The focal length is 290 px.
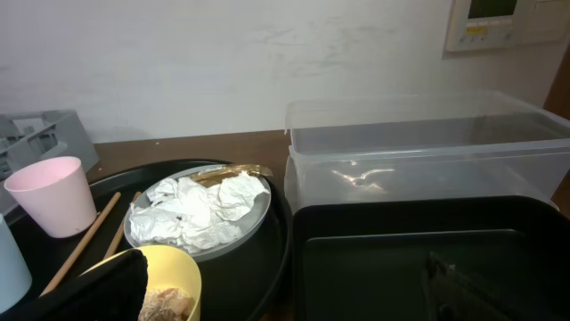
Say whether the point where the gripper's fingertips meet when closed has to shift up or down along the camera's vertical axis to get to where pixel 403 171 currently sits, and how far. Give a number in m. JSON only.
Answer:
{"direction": "up", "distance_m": 0.022}

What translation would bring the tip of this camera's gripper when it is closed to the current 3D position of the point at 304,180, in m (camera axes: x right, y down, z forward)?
(0.023, -0.013, 0.216)

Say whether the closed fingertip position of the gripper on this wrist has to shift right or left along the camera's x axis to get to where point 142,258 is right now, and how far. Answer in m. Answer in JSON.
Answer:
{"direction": "left", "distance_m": 0.045}

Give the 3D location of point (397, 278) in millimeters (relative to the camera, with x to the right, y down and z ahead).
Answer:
(112, 116, 280)

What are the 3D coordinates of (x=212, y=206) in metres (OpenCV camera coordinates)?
(-0.085, 0.056, 0.350)

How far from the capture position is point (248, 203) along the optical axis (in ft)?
1.159

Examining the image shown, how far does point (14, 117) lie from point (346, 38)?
627mm

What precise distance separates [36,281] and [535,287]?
0.499 m

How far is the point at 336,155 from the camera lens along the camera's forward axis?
29.4 centimetres

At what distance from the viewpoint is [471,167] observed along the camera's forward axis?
1.007 ft

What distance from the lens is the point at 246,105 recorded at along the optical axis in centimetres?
60.5

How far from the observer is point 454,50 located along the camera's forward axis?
21.41 inches

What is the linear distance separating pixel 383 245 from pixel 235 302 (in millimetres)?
168

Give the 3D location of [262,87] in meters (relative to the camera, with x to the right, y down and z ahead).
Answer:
(-0.041, -0.146, 0.587)

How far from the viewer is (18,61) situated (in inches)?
21.85

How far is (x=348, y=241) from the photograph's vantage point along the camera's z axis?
0.329 meters

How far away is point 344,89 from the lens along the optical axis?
591 millimetres

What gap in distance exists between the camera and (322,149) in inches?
19.21

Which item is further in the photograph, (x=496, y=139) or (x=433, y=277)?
(x=496, y=139)

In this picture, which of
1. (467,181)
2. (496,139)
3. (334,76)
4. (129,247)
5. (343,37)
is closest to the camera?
(467,181)

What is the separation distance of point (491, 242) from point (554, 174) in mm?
106

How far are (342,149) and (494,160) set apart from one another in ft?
0.739

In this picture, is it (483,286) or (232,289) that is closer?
(483,286)

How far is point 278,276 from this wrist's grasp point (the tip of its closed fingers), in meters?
0.184

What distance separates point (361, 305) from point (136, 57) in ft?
1.854

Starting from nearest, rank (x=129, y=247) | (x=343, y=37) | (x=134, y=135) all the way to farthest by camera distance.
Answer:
(x=129, y=247), (x=343, y=37), (x=134, y=135)

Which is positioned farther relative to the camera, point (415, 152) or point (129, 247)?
point (129, 247)
